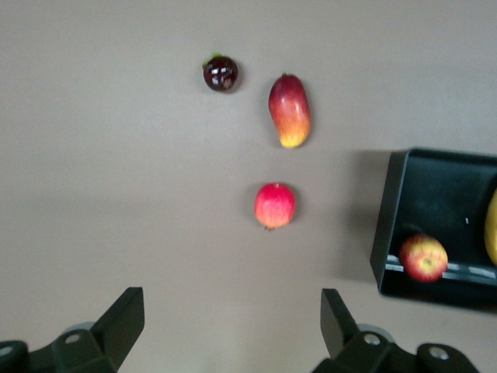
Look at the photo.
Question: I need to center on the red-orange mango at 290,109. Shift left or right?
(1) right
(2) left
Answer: 1

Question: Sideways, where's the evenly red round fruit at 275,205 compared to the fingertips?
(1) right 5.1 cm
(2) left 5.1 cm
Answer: 1

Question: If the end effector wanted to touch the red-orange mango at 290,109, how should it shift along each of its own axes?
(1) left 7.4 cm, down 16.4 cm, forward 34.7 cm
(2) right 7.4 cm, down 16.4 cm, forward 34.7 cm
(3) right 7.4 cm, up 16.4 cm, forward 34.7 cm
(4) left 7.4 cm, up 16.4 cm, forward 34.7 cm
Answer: 3

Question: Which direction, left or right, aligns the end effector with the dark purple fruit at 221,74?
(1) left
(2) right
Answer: 1

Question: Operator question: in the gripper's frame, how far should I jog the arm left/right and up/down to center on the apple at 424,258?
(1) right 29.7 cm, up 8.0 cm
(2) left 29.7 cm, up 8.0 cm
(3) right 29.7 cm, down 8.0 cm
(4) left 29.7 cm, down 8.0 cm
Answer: 3

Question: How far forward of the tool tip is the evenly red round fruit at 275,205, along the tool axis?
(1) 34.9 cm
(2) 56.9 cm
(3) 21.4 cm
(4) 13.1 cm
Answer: 1

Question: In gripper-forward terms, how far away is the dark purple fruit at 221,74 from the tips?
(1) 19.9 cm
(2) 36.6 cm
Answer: 2

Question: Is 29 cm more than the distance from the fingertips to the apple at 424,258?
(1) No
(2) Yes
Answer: 1

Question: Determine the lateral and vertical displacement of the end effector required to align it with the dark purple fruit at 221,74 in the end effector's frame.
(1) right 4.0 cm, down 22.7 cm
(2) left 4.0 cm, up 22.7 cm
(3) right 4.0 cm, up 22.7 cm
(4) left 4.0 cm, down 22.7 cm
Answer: 2

